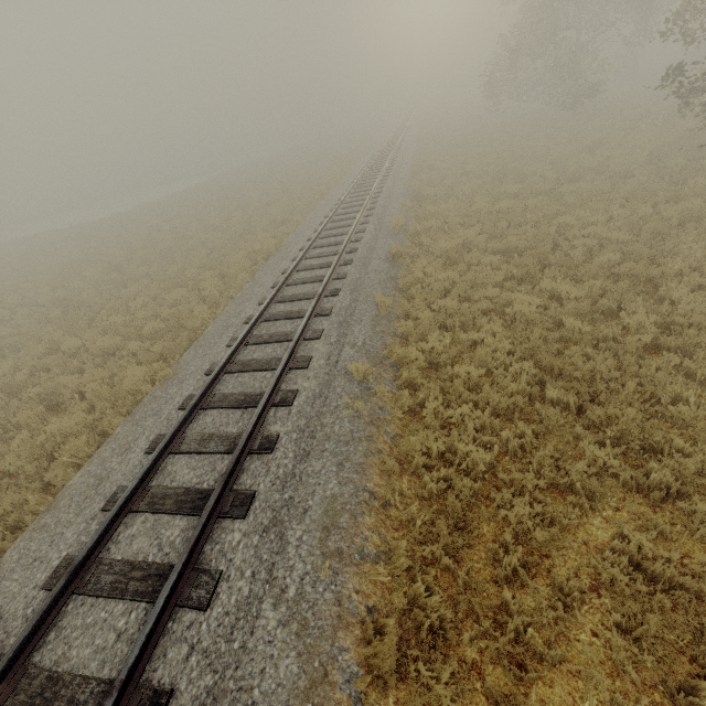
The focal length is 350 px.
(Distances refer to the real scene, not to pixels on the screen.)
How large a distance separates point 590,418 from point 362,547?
4108mm

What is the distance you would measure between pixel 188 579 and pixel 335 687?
2.08 metres

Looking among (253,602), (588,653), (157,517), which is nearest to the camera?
(588,653)

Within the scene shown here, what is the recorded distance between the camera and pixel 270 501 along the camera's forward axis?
502cm

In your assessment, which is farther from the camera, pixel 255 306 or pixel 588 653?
pixel 255 306

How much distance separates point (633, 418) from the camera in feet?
16.6

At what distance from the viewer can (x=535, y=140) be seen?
72.3ft

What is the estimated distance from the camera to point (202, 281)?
45.8 feet

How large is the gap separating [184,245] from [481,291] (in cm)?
1798

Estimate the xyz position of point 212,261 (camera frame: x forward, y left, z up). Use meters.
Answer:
(15.77, 6.28, 4.07)

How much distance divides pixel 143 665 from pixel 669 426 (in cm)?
751

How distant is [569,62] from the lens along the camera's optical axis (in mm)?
25969

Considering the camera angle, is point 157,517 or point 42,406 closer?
point 157,517

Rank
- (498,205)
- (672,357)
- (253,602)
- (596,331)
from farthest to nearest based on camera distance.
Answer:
(498,205)
(596,331)
(672,357)
(253,602)

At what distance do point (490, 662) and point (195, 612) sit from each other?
3.25 meters

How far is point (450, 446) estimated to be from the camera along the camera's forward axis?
18.8ft

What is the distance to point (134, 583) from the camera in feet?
14.4

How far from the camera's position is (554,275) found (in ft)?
29.4

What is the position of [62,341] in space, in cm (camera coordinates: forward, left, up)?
(1205, 992, 40)

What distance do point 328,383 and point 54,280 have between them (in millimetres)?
20472

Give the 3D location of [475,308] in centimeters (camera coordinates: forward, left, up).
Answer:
(866, -302, 110)

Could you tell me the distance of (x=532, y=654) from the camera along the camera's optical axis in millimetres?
3670

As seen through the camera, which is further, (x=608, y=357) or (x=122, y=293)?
(x=122, y=293)
